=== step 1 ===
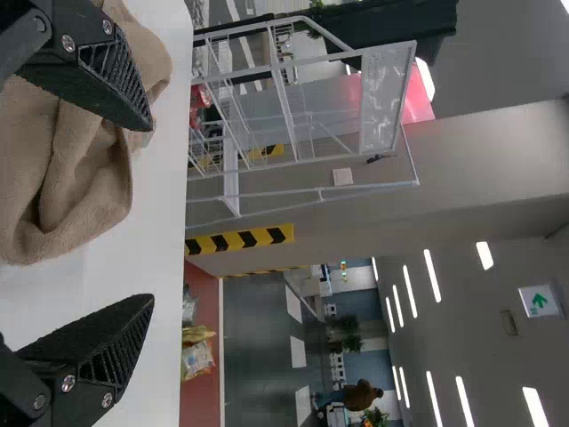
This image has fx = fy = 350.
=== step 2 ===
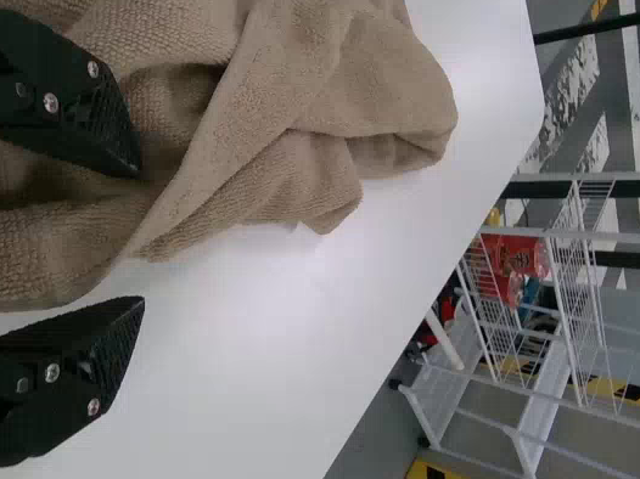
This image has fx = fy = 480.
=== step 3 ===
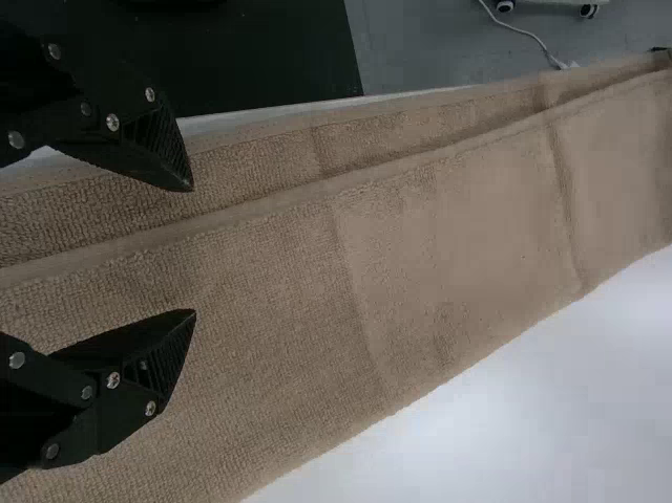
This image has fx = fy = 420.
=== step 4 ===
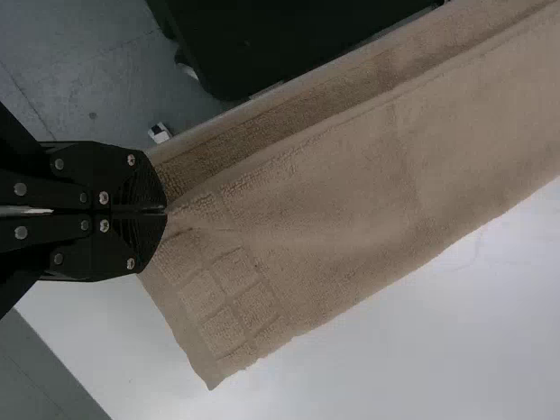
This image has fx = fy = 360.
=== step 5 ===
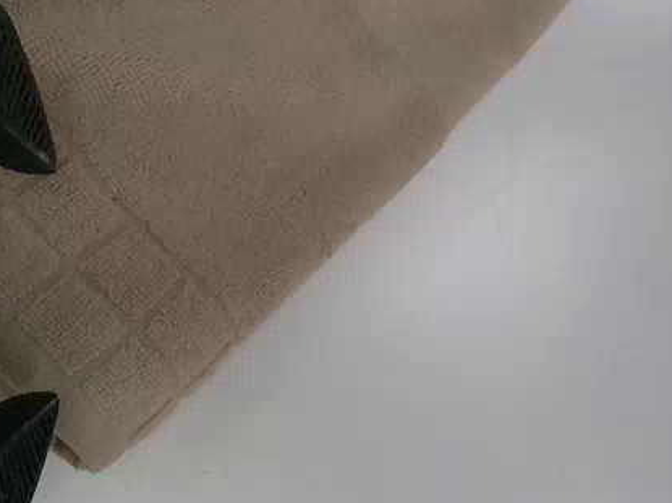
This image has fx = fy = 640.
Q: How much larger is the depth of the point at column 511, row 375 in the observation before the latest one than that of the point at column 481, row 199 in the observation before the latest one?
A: Estimated 8 cm.
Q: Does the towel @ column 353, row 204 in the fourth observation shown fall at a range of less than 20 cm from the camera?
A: No
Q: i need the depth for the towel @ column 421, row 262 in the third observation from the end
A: Approximately 25 cm.
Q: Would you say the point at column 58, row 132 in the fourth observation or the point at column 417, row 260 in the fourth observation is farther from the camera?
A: Probably the point at column 58, row 132 in the fourth observation.
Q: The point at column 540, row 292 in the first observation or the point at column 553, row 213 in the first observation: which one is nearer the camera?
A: The point at column 553, row 213 in the first observation sits closer.
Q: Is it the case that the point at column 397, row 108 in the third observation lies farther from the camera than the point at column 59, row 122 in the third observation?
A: Yes
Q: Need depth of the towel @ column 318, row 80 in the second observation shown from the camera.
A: It's roughly 26 cm from the lens.
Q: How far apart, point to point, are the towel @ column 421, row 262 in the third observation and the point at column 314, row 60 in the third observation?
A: The distance is about 59 cm.
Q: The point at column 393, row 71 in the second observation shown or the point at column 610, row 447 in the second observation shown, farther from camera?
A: The point at column 610, row 447 in the second observation shown, I'd say.
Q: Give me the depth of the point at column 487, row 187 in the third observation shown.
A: About 28 cm.
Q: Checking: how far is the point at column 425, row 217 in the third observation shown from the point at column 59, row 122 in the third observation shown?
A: 19 cm
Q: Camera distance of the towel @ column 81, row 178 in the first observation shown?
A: Roughly 31 cm from the viewpoint.
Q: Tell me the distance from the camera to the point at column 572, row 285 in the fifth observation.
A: 41 cm or so.
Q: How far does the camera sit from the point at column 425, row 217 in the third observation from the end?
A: That's 25 cm.
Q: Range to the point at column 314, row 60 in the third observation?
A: 72 cm or so.
